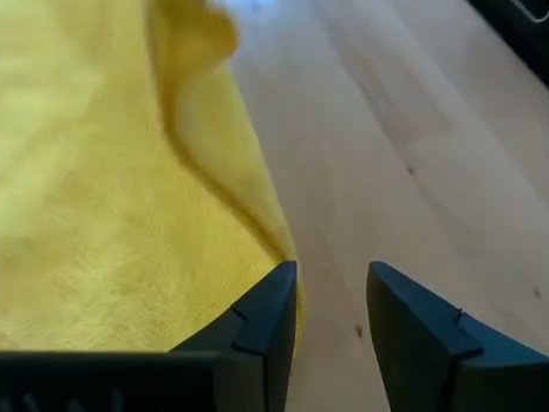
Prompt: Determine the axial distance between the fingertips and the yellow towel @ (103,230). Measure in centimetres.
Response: about 5.4 cm

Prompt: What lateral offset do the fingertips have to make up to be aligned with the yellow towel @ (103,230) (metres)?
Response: left 0.094 m

